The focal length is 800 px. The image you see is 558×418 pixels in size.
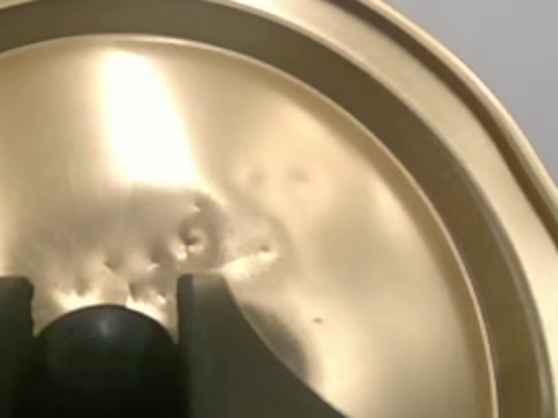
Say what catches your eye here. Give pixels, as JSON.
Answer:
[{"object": "gold lid", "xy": [118, 178]}]

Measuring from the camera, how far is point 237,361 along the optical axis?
9.5 centimetres

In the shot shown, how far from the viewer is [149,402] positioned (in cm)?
11.7

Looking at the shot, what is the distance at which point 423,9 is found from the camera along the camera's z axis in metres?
0.36

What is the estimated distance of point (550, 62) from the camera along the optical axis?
38.0 cm
